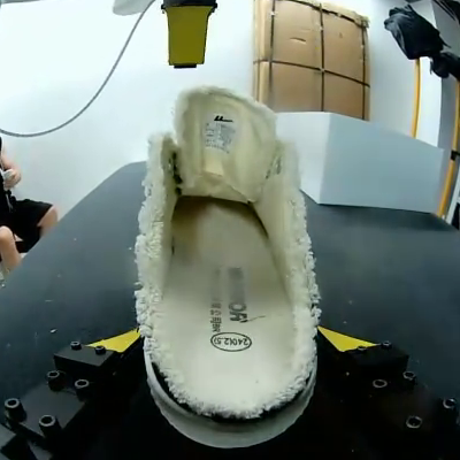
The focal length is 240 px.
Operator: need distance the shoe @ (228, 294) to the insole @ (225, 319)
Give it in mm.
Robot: around 18 mm
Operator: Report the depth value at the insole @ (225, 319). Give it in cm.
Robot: around 11 cm
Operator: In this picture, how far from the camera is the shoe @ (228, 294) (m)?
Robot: around 0.13 m
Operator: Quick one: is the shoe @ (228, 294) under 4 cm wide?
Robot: no
